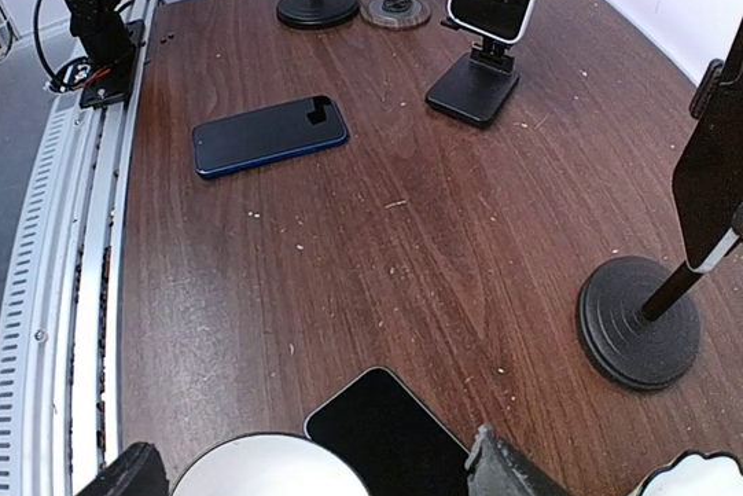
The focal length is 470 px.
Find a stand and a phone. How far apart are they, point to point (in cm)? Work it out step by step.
Stand: at (478, 84), depth: about 45.7 cm
Phone: at (298, 127), depth: about 44.9 cm
Difference across the image: about 19.6 cm
Depth difference = 45.7 - 44.9 = 0.8 cm
Straight-line distance = sqrt(difference across the image^2 + depth difference^2) = sqrt(19.6^2 + 0.8^2) = 19.6 cm
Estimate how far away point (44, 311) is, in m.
0.360
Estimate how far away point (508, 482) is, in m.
0.072
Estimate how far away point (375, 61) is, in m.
0.513
